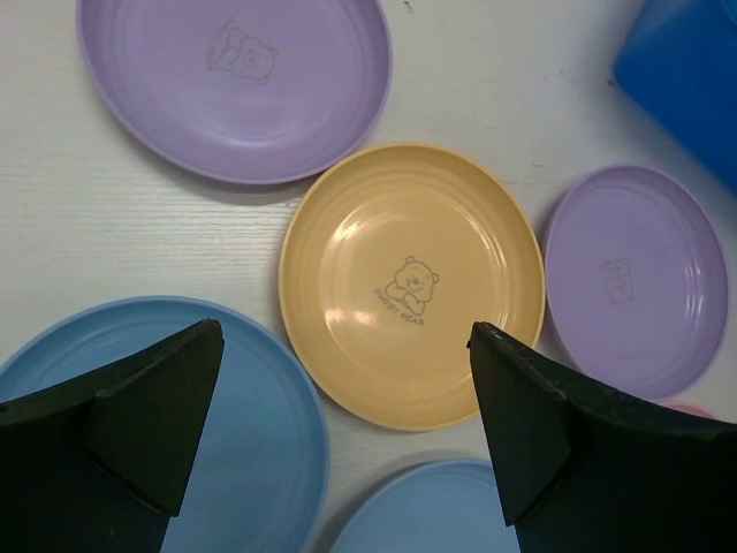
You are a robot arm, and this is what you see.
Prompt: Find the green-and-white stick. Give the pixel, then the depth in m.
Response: Not in this picture.

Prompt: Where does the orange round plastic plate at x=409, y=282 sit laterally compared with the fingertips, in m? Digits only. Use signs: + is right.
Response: +0.041

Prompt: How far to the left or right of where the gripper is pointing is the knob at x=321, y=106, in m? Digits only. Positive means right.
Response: Not in frame.

